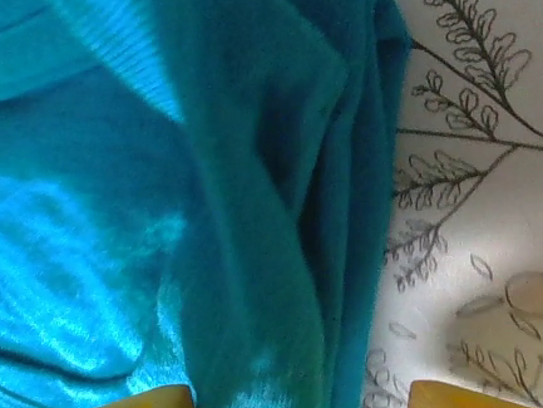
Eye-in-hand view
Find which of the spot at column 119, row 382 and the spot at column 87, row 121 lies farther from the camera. the spot at column 119, row 382
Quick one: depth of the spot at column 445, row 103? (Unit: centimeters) 7.3 cm
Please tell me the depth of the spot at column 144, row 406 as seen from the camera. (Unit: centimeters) 8.0 cm
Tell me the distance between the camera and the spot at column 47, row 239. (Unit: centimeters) 9.9 cm
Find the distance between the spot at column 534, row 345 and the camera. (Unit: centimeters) 8.2 cm
